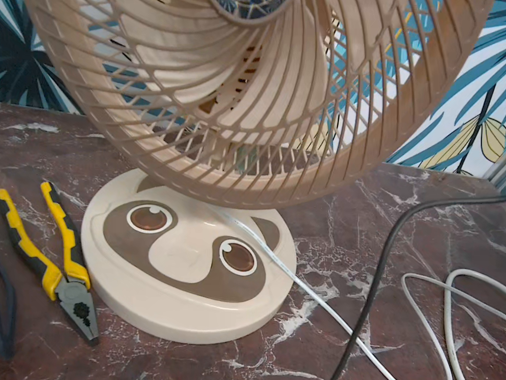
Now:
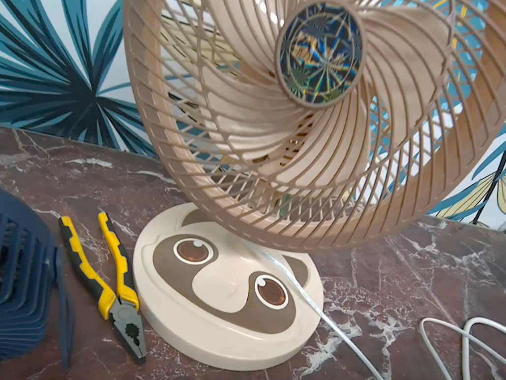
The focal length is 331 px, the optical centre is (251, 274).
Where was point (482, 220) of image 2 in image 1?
[466, 168]
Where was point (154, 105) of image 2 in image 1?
[60, 37]
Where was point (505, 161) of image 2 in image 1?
[489, 102]
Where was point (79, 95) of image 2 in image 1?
[12, 50]
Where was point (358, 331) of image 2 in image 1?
[335, 292]
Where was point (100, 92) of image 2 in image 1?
[35, 45]
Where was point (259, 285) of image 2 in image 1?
[225, 251]
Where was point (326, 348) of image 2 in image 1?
[301, 313]
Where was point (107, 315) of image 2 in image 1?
[53, 295]
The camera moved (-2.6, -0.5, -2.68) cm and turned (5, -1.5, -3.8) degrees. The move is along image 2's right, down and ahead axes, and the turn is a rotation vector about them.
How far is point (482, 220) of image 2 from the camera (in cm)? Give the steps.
Match in image 1: (466, 168)
Lens distortion: small, but non-square pixels can throw off triangulation
Depth by eye ≈ 75.8 cm
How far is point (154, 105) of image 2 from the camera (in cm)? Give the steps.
Match in image 1: (60, 37)
Lens distortion: small, but non-square pixels can throw off triangulation
Depth by eye ≈ 21.1 cm
